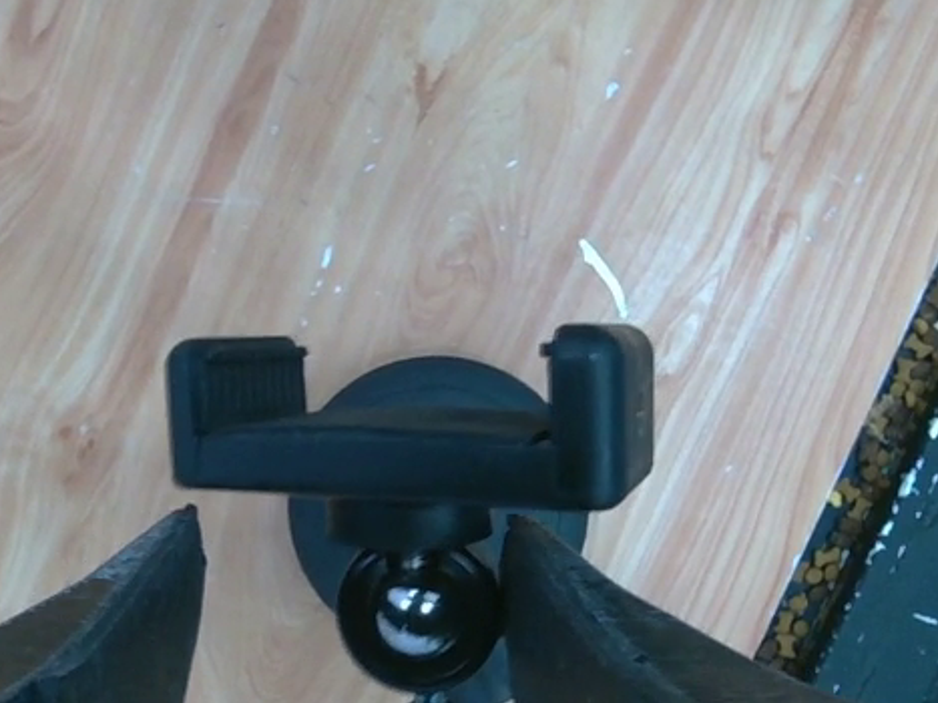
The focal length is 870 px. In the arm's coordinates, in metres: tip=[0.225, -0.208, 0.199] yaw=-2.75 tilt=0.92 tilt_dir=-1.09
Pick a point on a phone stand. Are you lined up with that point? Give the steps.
Phone stand: at (410, 418)
Spot straight below the gripper: (350, 527)
Offset right in the picture ≈ 0.011 m
Offset up in the picture ≈ 0.018 m
Picture right, in the arm's axes = (cos(yaw), sin(yaw)) = (cos(-2.75), sin(-2.75)) = (-0.924, -0.382)
Picture up, in the arm's axes = (-sin(yaw), cos(yaw)) = (0.382, -0.924)
Move = offset right × picture right + offset up × picture up = 0.011 × (-0.924, -0.382) + 0.018 × (0.382, -0.924) = (-0.003, -0.021) m
Goal = tip + move = (0.225, -0.208) + (-0.003, -0.021) = (0.222, -0.229) m
Distance to move = √((-0.003)² + (-0.021)²) = 0.021 m
Lined up (within 0.02 m)? 0.021 ≥ 0.02, so no
